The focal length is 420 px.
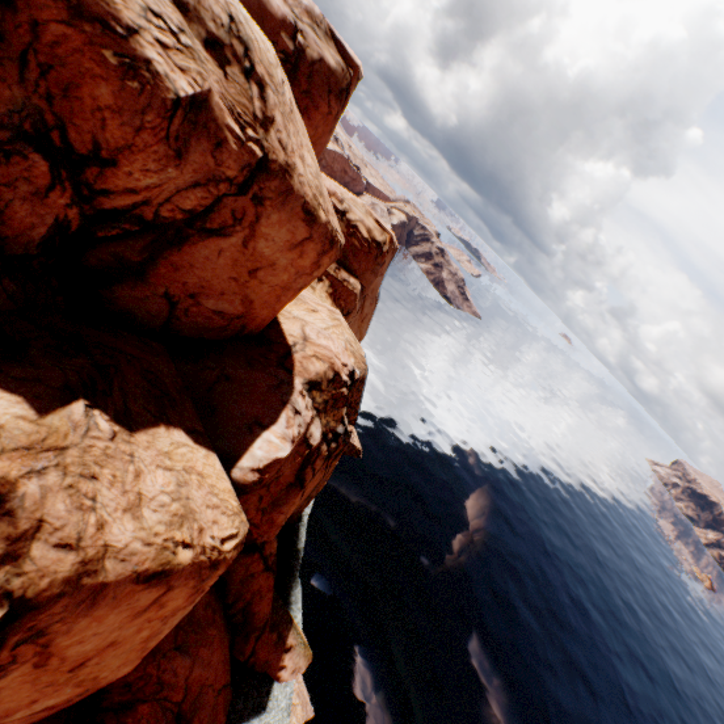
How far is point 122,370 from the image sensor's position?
553 inches

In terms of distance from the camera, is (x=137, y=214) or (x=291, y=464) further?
(x=291, y=464)

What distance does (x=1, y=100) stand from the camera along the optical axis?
10.6m

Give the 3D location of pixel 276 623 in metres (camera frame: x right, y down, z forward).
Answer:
(-5.55, 17.05, 26.40)

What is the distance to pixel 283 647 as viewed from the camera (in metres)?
26.4

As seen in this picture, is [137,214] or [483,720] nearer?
[137,214]

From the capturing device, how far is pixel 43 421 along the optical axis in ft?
35.3

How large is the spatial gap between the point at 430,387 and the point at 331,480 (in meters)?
39.6

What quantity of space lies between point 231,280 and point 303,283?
4.35m

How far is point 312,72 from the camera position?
75.6 ft

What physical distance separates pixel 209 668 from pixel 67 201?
21176 millimetres

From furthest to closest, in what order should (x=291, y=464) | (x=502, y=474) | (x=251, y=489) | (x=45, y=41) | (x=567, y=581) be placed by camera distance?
(x=502, y=474)
(x=567, y=581)
(x=291, y=464)
(x=251, y=489)
(x=45, y=41)

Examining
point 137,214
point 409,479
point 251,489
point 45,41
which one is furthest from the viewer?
point 409,479

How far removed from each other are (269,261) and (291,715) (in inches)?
1074

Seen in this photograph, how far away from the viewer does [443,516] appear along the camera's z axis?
51602 millimetres

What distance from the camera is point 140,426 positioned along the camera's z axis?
13813 millimetres

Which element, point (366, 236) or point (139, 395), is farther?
point (366, 236)

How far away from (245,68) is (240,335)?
39.8 feet

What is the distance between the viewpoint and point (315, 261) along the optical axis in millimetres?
22590

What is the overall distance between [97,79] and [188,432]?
11056 mm

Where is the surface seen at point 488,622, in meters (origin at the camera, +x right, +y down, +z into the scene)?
(13.61, 27.98, 43.33)

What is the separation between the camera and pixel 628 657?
58.0 m

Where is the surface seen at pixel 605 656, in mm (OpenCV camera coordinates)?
(32808, 39735, 54015)
